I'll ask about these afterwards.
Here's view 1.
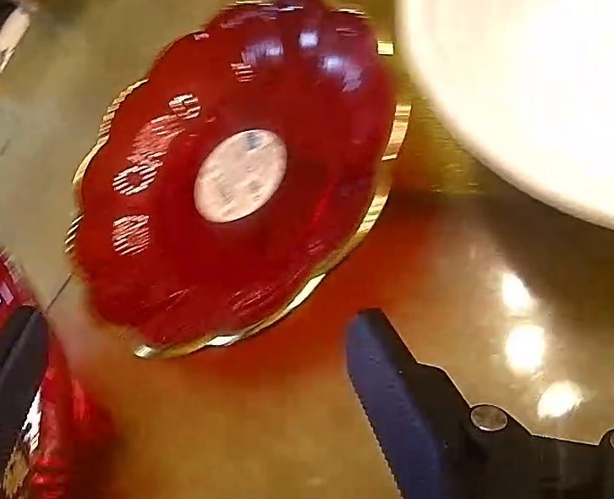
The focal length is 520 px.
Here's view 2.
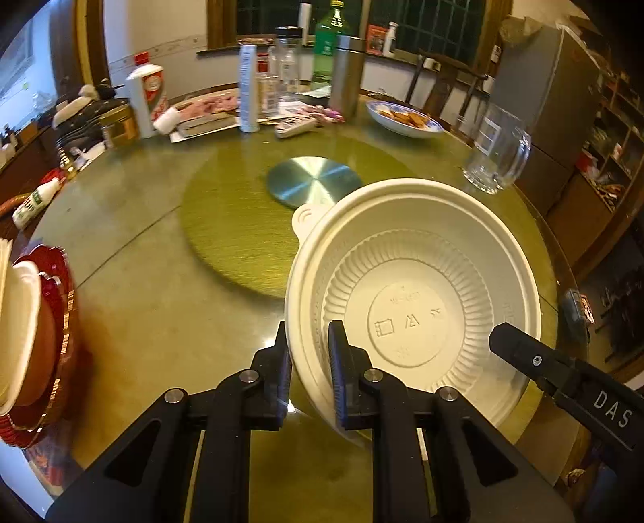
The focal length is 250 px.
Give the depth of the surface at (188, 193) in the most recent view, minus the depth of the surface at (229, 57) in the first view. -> 50 millimeters.
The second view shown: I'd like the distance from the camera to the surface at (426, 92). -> 1171 millimeters.
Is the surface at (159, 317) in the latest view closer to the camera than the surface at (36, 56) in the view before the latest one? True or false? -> True.
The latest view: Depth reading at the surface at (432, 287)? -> 150 millimeters.
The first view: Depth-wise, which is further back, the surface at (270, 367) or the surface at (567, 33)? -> The surface at (270, 367).
